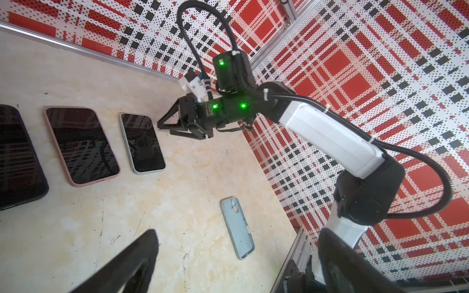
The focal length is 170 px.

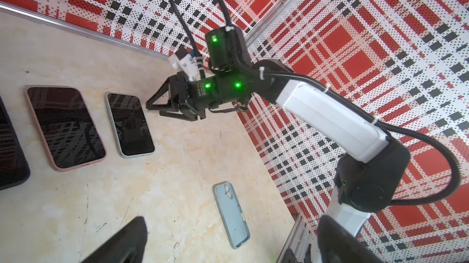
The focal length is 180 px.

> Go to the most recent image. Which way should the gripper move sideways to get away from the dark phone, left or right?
right
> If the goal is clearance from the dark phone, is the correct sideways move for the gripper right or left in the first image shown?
right
